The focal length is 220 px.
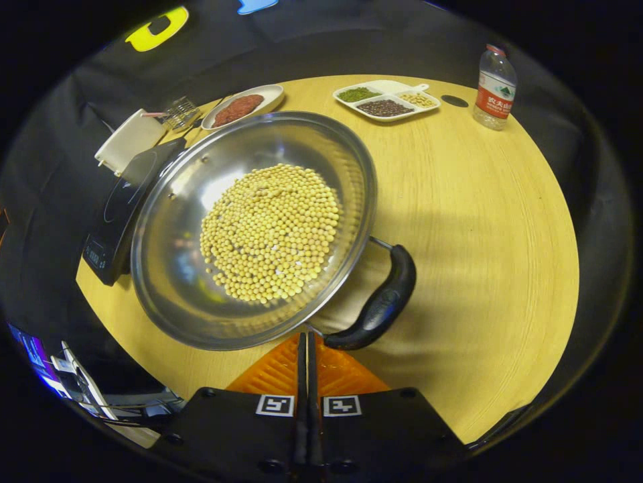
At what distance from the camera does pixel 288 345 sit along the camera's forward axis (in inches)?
4.48

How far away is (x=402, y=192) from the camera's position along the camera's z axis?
217 millimetres

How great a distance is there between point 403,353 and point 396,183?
0.196 m

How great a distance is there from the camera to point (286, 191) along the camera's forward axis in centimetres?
23.2

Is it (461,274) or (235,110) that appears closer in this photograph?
(461,274)

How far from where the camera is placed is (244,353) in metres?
0.181

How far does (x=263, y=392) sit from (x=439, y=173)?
0.905ft

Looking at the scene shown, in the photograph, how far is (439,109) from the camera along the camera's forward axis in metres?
0.263

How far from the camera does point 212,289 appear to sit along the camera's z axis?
0.203m

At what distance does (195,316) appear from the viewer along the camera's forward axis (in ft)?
0.547

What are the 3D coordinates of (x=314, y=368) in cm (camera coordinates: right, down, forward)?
(-0.2, 7.1, 8.9)

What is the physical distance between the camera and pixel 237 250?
21.9 cm

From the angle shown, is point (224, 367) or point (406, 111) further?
point (406, 111)

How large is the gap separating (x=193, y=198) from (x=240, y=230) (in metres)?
0.099

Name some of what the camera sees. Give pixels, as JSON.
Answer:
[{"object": "pot handle", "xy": [377, 308]}, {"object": "cooktop", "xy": [122, 201]}]

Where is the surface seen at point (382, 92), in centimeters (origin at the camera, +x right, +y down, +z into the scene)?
(11.6, -30.3, 28.8)

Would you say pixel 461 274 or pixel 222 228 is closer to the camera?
pixel 461 274
